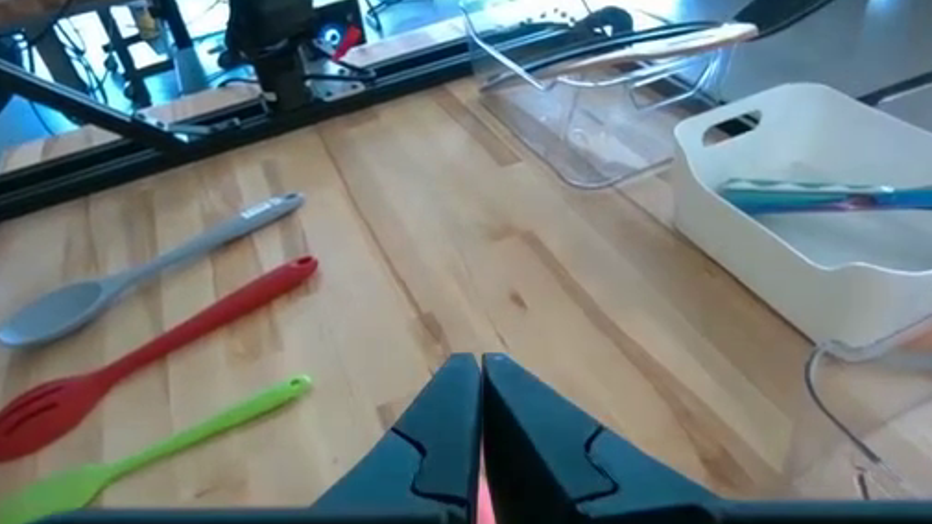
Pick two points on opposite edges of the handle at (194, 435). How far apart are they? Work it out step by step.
Physical size ≈ 13.8 cm
Endpoints: (110, 477), (309, 380)
Apparent size = √((309 - 110)² + (477 - 380)²) = 221 px
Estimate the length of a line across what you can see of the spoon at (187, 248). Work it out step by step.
Physical size ≈ 27.3 cm
Endpoints: (1, 342), (296, 194)
Apparent size = √((296 - 1)² + (342 - 194)²) = 330 px
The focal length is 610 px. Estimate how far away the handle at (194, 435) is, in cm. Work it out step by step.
Depth = focal length · physical size / apparent size = 610 · 13.8 / 221 = 38.1 cm
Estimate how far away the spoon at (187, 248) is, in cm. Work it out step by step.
Depth = focal length · physical size / apparent size = 610 · 27.3 / 330 = 50.5 cm
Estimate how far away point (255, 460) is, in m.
0.38
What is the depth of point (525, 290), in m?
0.46
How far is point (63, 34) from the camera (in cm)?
146.6
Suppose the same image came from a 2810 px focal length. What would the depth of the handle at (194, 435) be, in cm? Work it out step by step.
Depth = focal length · physical size / apparent size = 2810 · 13.8 / 221 = 175.5 cm
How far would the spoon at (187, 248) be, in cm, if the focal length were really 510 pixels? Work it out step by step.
Depth = focal length · physical size / apparent size = 510 · 27.3 / 330 = 42.2 cm
